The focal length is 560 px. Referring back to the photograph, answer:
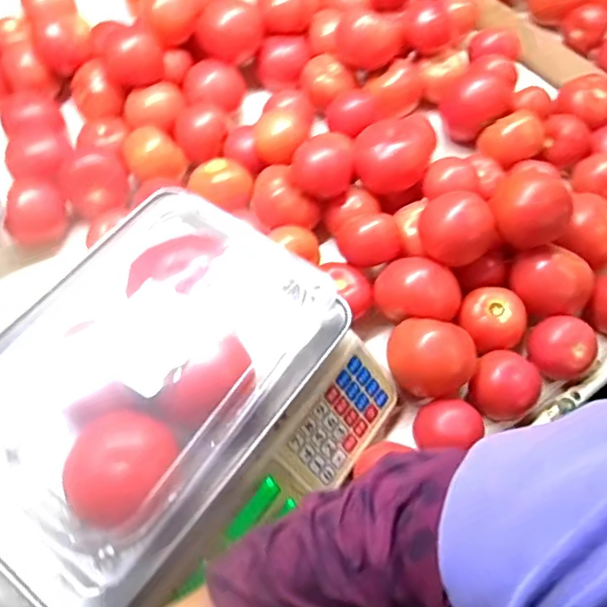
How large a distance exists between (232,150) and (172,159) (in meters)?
0.074

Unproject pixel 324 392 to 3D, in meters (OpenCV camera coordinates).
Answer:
(0.019, 0.081, 0.508)

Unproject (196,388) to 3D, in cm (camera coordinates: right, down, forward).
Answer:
(-7.8, 6.2, 41.0)

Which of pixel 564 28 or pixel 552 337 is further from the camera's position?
pixel 564 28

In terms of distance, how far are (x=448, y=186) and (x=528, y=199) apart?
0.093 metres

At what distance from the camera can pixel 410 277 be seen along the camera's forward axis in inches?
22.40

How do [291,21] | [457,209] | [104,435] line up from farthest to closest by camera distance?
[291,21], [457,209], [104,435]

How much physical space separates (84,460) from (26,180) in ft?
1.285

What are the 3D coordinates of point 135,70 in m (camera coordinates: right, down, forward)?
(-0.206, -0.286, 0.681)

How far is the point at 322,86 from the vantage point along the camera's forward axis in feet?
2.417

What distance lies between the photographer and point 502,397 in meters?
0.552

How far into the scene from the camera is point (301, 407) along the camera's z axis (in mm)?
495

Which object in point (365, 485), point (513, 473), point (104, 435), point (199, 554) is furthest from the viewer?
point (199, 554)

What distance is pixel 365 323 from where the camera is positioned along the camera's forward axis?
2.051 feet

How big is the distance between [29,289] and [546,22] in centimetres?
81.7

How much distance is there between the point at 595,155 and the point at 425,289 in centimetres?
31.6

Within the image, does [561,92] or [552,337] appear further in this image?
[561,92]

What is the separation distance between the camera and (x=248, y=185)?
0.640 meters

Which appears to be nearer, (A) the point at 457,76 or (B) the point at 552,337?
(B) the point at 552,337

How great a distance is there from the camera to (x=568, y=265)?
579 mm

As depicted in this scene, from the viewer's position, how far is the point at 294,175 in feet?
2.032

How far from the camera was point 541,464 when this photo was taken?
0.227 meters

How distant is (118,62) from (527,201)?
0.503 m
